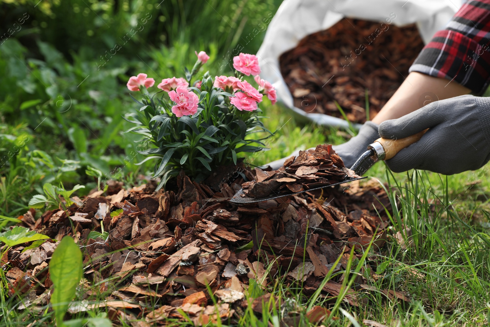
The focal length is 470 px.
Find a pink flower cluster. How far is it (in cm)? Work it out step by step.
Location: (220, 81)
Opposite edges: (129, 89), (270, 85)
Apparent size = √((270 - 129)² + (89 - 85)²) = 141 px
True size ≈ 17.3 cm
Distance from the camera = focal length · true size / apparent size = 470 · 17.3 / 141 = 57.7 cm
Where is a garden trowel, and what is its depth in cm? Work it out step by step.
Location: (359, 166)
Opposite edges: (231, 202), (427, 130)
Apparent size = √((427 - 231)² + (202 - 130)²) = 209 px
True size ≈ 25.7 cm
Distance from the camera = focal length · true size / apparent size = 470 · 25.7 / 209 = 57.8 cm
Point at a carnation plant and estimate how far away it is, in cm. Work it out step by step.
Location: (199, 118)
Opposite edges: (139, 140), (274, 89)
Apparent size = √((274 - 139)² + (140 - 89)²) = 144 px
True size ≈ 17.9 cm
Distance from the camera = focal length · true size / apparent size = 470 · 17.9 / 144 = 58.4 cm
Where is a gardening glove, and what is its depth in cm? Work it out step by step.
Location: (347, 147)
Opposite edges: (265, 165), (378, 136)
Apparent size = √((378 - 265)² + (165 - 136)²) = 117 px
True size ≈ 16.6 cm
Distance from the camera = focal length · true size / apparent size = 470 · 16.6 / 117 = 66.7 cm
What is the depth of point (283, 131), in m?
0.925
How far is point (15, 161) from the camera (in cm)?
72.2
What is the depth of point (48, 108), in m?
0.867
